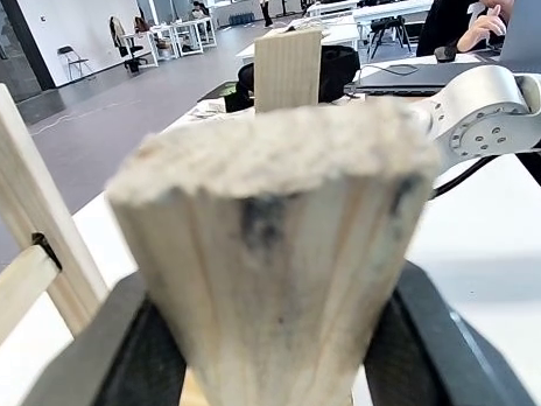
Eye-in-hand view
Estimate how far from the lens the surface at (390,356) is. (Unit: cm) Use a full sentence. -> The z-distance from the camera to the surface at (390,356) is 6.9 cm.
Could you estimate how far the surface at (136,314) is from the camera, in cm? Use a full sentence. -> The depth of the surface at (136,314) is 6.4 cm.
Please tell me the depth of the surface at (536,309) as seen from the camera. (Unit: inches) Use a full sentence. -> The z-distance from the camera to the surface at (536,309) is 11.1 in.
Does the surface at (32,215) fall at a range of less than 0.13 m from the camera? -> No.
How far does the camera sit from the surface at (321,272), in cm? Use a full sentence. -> The camera is separated from the surface at (321,272) by 5.8 cm.
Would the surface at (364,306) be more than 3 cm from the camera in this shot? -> Yes.
